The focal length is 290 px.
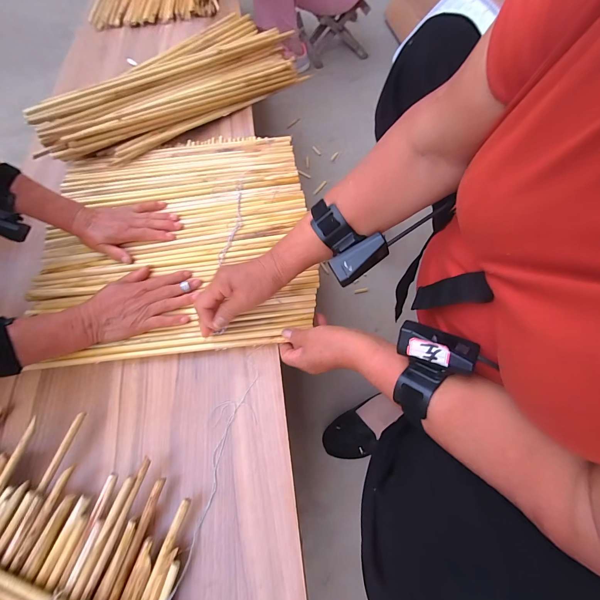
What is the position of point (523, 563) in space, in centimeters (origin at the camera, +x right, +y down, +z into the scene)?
(18.4, 21.8, 24.2)

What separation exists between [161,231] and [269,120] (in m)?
0.779

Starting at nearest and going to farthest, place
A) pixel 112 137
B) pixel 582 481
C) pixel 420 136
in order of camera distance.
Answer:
pixel 582 481, pixel 420 136, pixel 112 137

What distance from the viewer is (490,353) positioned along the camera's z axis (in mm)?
269

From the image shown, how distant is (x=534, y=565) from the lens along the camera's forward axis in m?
0.239

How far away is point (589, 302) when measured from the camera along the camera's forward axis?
0.539ft

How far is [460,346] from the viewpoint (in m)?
0.273

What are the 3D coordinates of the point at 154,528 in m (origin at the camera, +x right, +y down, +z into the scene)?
(-0.169, 0.264, 0.339)

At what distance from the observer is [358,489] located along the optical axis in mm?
592

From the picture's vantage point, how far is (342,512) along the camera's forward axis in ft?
1.857

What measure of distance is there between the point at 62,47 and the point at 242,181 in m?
1.693

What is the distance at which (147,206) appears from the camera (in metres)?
0.524

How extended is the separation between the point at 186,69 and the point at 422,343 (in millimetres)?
730

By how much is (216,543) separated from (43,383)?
0.329m

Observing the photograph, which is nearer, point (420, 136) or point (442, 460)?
point (420, 136)

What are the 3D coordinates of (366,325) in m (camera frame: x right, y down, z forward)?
(0.164, 0.063, 0.726)

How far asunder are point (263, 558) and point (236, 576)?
0.032 m

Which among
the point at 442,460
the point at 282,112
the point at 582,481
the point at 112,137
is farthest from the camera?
the point at 282,112

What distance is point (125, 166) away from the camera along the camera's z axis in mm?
574

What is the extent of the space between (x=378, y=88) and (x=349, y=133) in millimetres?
261

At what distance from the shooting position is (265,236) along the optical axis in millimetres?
495

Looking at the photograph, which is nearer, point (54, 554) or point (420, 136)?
point (420, 136)

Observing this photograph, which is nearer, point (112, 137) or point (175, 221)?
point (175, 221)
